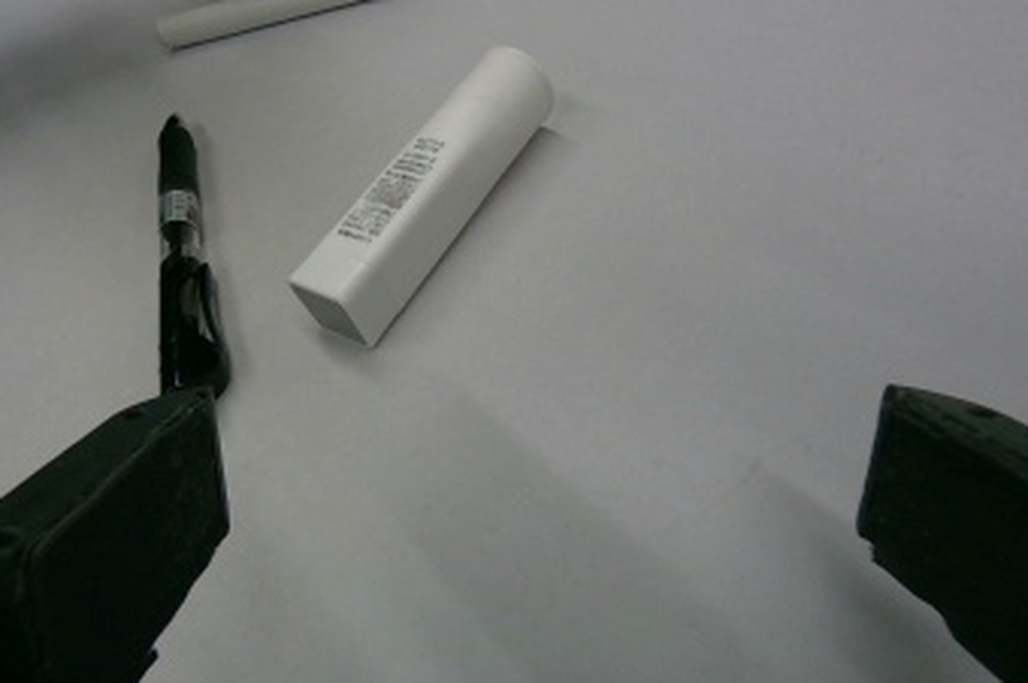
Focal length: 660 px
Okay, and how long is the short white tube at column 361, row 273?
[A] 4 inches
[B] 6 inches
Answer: [A] 4 inches
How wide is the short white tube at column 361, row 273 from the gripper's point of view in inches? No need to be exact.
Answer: 1 inch
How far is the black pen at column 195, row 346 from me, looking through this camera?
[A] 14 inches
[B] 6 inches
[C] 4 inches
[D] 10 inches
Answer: [B] 6 inches
